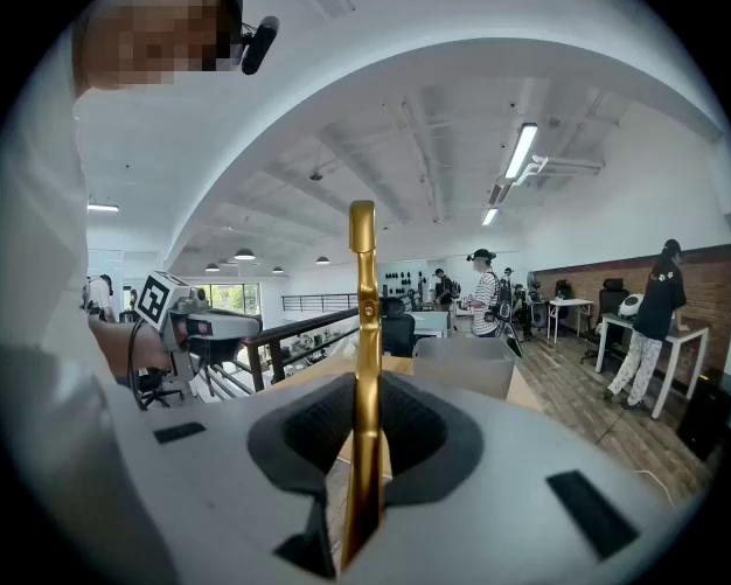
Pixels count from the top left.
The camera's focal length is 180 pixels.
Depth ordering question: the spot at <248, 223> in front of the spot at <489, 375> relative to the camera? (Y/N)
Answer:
N
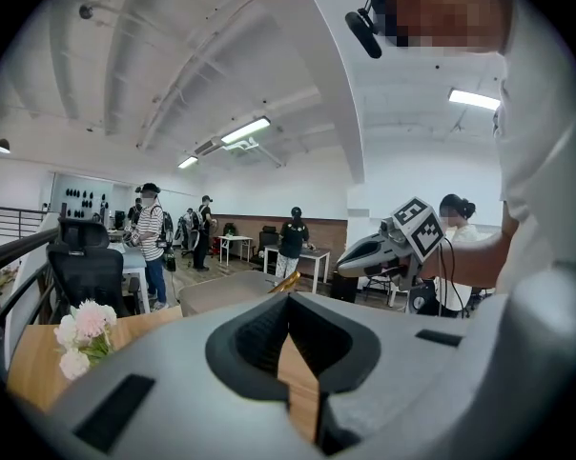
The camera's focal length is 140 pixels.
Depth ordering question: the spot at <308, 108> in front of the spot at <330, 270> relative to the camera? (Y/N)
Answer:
Y
